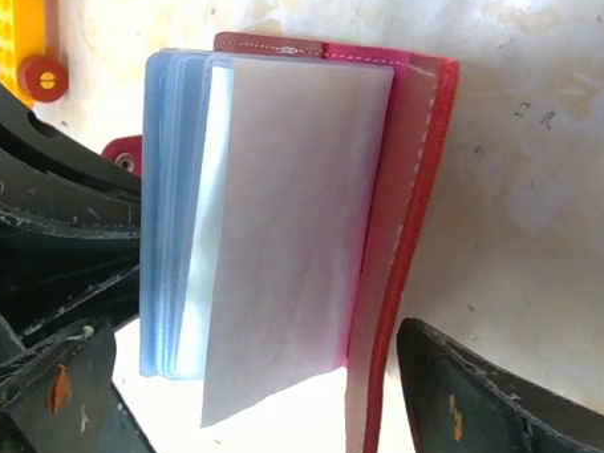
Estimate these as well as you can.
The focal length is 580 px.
Looking down the gripper's axis, the fingertips are behind the red card holder at [424, 85] by 3.4 cm.
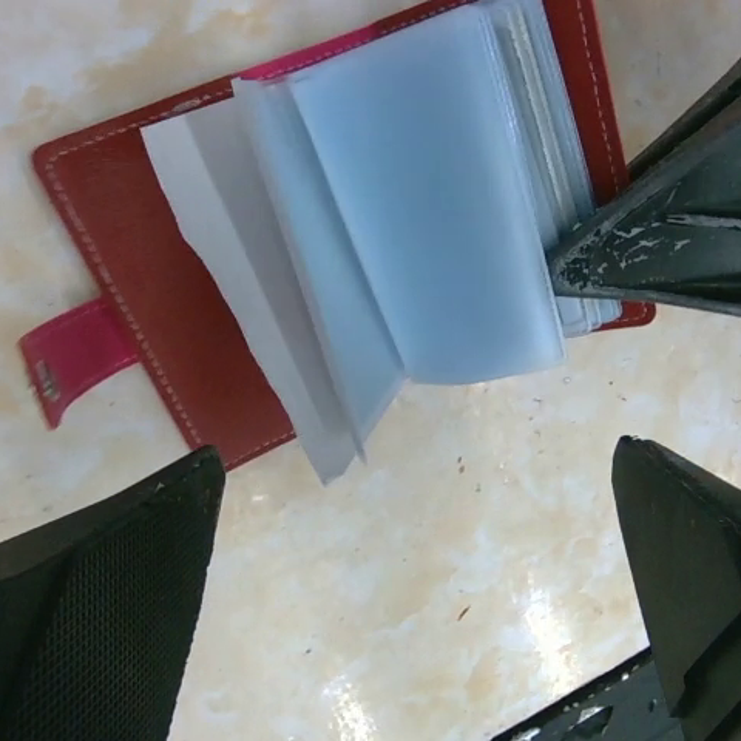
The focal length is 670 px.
Looking down the gripper's axis, the fingertips are behind the red card holder at [159, 323] by 5.3 cm.
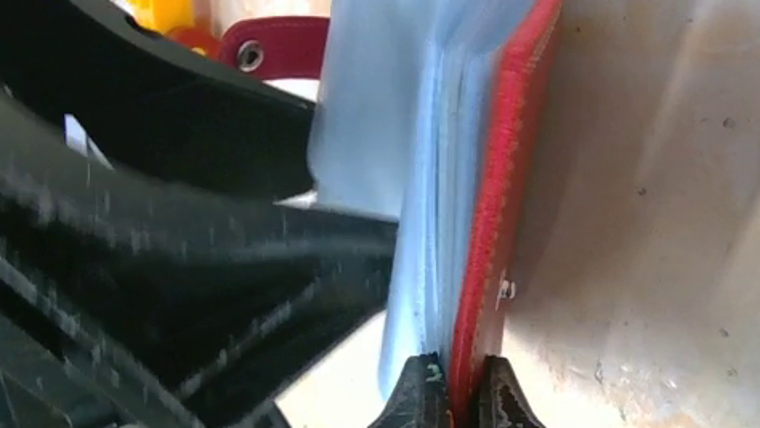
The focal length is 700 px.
Looking down the gripper's axis, the fingertips are behind the red card holder at [287, 39] by 11.7 cm.
